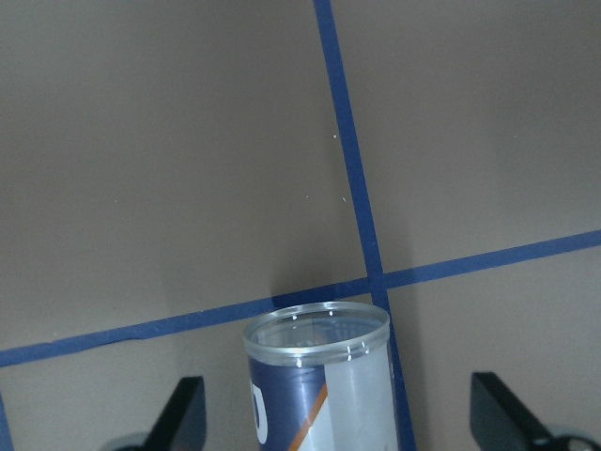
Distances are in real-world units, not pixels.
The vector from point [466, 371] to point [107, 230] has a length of 9.3 inches.
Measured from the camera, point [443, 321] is 10.7 inches away.
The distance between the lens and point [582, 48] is 10.6 inches.
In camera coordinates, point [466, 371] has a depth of 10.8 inches.
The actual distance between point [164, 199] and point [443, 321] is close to 7.3 inches.
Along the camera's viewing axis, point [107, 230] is 10.0 inches out.
